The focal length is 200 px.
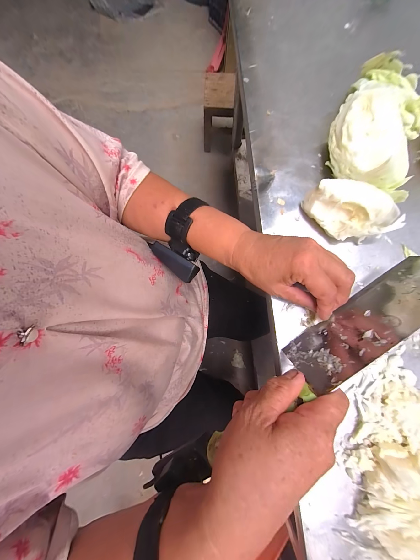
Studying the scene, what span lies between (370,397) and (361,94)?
14.16 inches

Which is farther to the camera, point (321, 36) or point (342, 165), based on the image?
point (321, 36)

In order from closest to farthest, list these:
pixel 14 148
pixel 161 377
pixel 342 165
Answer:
pixel 14 148 < pixel 342 165 < pixel 161 377

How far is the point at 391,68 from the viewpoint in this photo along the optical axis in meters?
0.259

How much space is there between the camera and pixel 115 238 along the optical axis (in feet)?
0.777

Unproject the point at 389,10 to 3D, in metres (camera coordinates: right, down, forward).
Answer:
(0.293, -0.442, 0.327)

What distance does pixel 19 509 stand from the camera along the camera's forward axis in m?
0.166

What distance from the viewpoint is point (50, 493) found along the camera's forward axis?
189 mm

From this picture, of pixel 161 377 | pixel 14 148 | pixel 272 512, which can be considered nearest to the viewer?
pixel 272 512

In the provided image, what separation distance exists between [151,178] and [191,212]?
3.08 inches

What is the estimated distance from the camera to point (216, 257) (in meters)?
0.249

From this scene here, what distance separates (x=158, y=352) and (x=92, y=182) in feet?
0.754

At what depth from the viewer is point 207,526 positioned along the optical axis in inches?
4.95

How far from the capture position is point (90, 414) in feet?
0.620

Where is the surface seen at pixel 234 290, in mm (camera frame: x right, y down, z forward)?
(65, 27, 525)

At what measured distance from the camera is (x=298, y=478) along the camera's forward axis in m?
0.128

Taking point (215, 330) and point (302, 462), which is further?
point (215, 330)

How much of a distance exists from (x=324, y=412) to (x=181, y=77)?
5.836ft

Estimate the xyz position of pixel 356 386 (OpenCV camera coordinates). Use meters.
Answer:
(0.171, 0.125, 0.235)

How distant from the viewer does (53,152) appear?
0.577ft

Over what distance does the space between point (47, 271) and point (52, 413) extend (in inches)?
4.52

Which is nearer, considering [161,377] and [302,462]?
[302,462]

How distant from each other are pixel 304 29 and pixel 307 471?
0.572 meters
